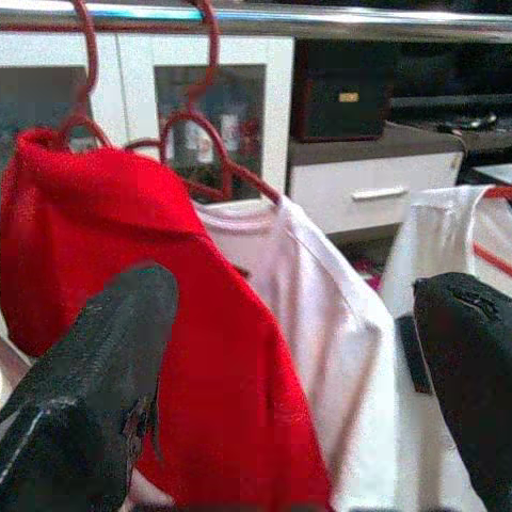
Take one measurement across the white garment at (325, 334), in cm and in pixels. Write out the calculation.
Real span ≈ 21.1 cm
Endpoints: (267, 207), (395, 485)
Span in the image = sqrt((395 - 267)^2 + (485 - 207)^2) = 306 px
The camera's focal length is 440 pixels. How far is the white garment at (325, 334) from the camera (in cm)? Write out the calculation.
Distance = focal length * real span / span in the image = 440 * 21.1 / 306 = 30.3 cm
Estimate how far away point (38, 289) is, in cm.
36.1
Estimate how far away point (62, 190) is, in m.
0.30
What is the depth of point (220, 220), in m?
0.34
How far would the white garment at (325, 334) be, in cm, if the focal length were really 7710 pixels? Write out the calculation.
Distance = focal length * real span / span in the image = 7710 * 21.1 / 306 = 531.6 cm
